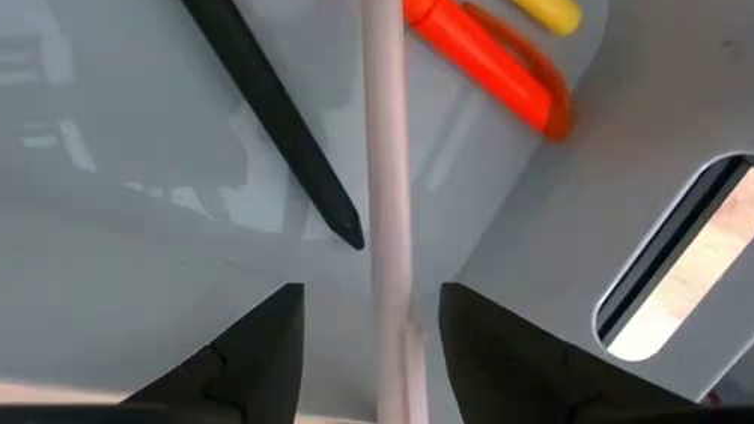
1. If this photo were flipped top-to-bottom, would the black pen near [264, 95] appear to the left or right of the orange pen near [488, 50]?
Left
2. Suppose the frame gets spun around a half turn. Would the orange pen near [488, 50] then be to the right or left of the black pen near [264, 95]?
Left
